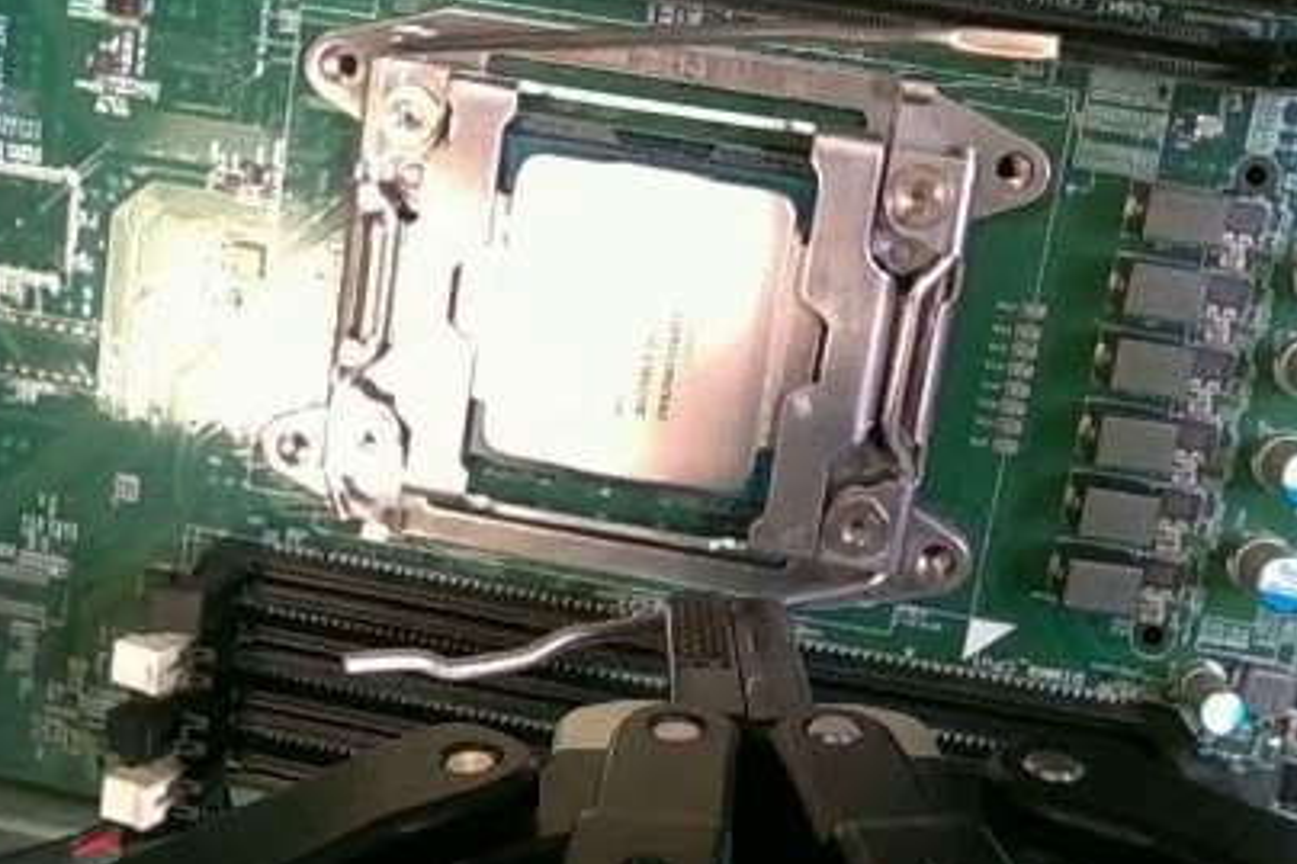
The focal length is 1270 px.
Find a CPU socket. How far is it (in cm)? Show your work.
Pixel: (650, 290)
Opposite edges: (348, 255), (943, 358)
Span in the image = sqrt((943 - 348)^2 + (358 - 255)^2) = 604 px
True span: about 8.3 cm
Depth = focal length * true span / span in the image = 1270 * 8.3 / 604 = 17.5 cm
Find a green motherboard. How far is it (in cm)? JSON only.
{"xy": [49, 274], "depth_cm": 18.7}
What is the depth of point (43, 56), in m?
0.182
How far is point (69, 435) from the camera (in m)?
0.190
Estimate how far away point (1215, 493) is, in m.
0.176
